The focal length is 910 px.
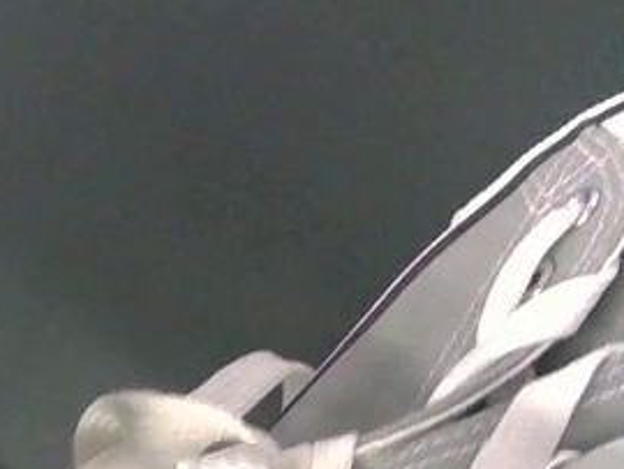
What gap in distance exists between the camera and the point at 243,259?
0.239 m

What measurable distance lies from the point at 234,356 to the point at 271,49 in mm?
94

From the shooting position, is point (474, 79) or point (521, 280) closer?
point (521, 280)

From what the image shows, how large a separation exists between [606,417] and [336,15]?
15.9 centimetres

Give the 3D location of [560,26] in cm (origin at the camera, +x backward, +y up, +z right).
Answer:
(-24.1, 5.3, 6.3)

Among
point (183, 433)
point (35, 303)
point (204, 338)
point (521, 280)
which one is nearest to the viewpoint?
point (183, 433)

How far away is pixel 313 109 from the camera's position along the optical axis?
0.253m

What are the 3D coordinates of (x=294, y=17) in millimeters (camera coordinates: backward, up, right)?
(-270, 63, -6)

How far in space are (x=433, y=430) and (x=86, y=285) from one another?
13.4 centimetres

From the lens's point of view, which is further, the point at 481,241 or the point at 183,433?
the point at 481,241

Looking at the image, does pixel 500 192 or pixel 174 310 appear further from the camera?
pixel 174 310

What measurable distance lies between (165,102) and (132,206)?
3.5 cm

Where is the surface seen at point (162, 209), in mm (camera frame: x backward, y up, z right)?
(-255, 7, -42)

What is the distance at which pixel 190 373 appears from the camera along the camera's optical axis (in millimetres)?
228

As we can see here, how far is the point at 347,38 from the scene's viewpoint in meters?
0.261

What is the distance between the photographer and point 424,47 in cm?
25.1

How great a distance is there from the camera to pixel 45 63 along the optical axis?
29.6 centimetres

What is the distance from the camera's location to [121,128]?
0.273m

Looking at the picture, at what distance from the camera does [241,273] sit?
23.7cm

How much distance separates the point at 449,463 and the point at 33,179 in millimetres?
180

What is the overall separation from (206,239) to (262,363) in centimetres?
6.0

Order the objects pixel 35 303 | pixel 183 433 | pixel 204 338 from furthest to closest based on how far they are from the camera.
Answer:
pixel 35 303
pixel 204 338
pixel 183 433

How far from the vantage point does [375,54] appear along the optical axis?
0.255m
